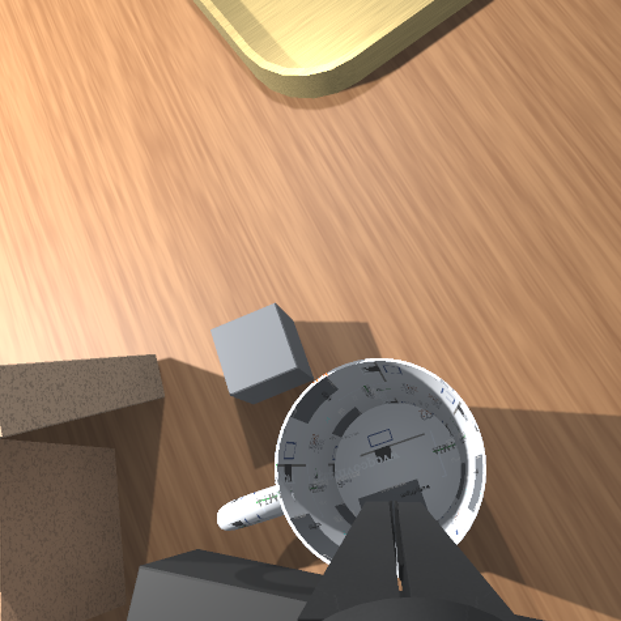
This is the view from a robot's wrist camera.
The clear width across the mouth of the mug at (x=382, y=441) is 7.1 centimetres.
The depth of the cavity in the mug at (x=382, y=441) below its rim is 7.8 centimetres.
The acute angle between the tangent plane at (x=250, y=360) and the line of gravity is 90°.
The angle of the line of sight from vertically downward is 21°.
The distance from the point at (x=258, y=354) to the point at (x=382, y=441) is 7.3 centimetres.
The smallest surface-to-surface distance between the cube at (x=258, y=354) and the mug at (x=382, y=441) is 2.7 centimetres.
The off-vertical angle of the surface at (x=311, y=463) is 4°.
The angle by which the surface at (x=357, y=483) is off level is 0°.
